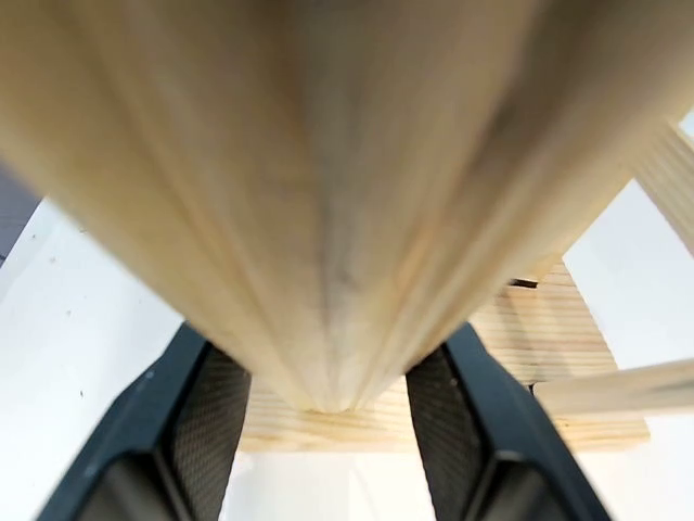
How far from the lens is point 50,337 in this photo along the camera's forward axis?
0.204 meters

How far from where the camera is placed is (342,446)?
0.175 m

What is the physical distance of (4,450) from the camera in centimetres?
16.8

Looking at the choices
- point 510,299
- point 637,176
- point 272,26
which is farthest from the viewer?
point 510,299

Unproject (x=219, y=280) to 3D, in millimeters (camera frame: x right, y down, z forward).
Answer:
(-21, 0, 57)

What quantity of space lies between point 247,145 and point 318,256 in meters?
0.020

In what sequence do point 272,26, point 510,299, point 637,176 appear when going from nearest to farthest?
point 272,26 → point 637,176 → point 510,299

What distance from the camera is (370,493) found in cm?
17.0

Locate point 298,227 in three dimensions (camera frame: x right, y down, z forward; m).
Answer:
(-0.007, -0.008, 0.052)

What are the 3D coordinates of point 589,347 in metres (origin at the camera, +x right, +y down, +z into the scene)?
(0.158, 0.043, 0.211)

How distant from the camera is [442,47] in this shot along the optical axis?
0.048 metres

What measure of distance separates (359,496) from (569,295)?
191 millimetres

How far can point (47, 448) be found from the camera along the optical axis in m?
0.171

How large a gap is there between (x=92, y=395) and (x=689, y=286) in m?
0.437

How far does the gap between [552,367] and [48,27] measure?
24.4cm

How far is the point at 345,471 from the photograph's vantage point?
0.174 metres

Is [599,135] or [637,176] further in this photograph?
[637,176]

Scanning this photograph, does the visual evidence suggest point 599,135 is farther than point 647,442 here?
No

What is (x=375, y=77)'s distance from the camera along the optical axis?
5.1cm

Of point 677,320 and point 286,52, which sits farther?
point 677,320

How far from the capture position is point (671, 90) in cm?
4.7

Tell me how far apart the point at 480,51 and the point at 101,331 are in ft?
0.805

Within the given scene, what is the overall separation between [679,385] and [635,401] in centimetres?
2.1
